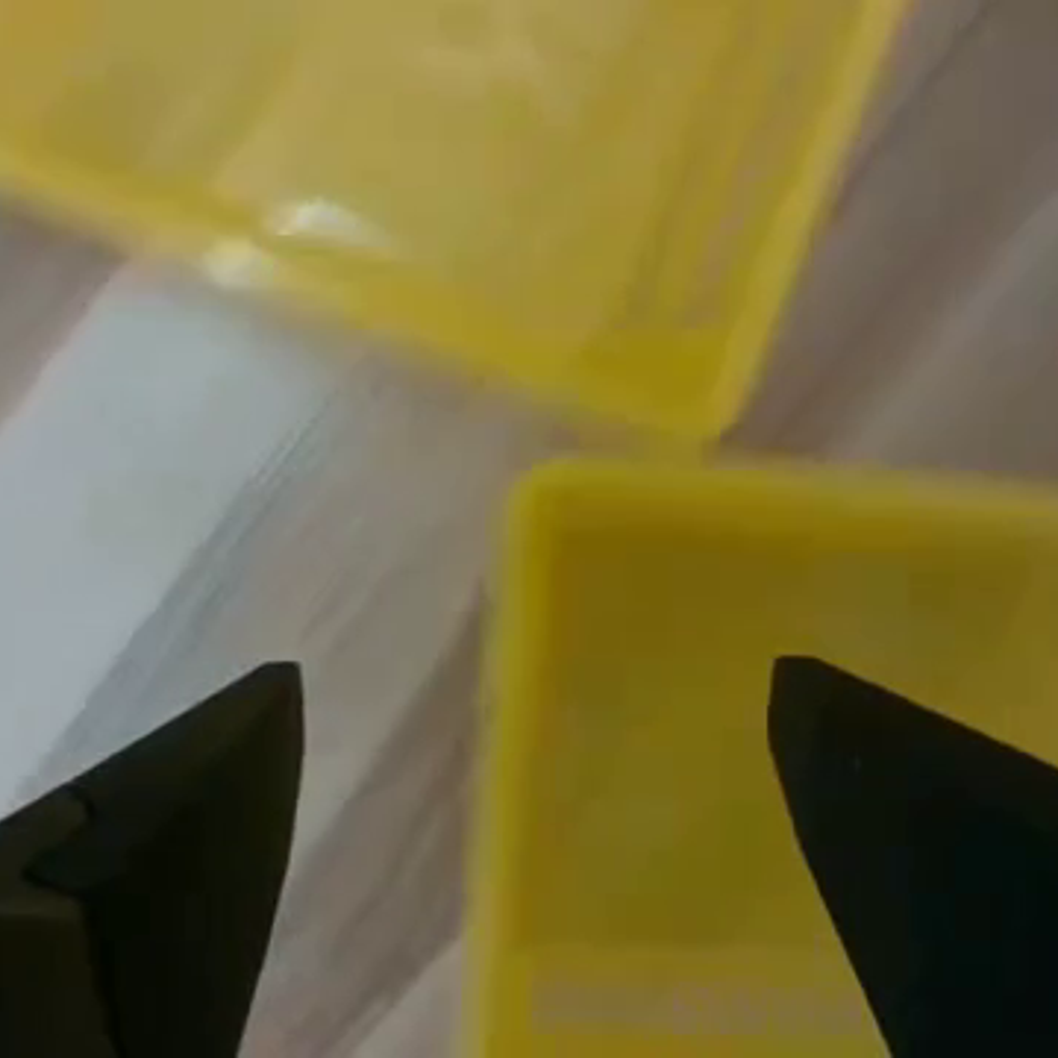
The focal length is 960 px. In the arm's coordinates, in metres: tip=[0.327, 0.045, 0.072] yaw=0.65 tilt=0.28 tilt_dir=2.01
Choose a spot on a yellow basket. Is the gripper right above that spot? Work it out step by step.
Yellow basket: pixel (518, 177)
Spot straight below the gripper: (474, 605)
Offset right in the image ≈ 0.008 m
Offset up in the image ≈ 0.082 m
Image right, in the arm's axes = (cos(yaw), sin(yaw)) = (cos(0.65), sin(0.65)) = (0.796, 0.605)
Image up, in the arm's axes = (-sin(yaw), cos(yaw)) = (-0.605, 0.796)
Move = offset right · image right + offset up · image up = 0.008 · (0.796, 0.605) + 0.082 · (-0.605, 0.796) = (-0.043, 0.070) m
Goal = tip + move = (0.327, 0.045) + (-0.043, 0.070) = (0.284, 0.115) m
Distance to move = √((-0.043)² + 0.070²) = 0.082 m
Lined up (within 0.02 m)? 0.082 ≥ 0.02, so no
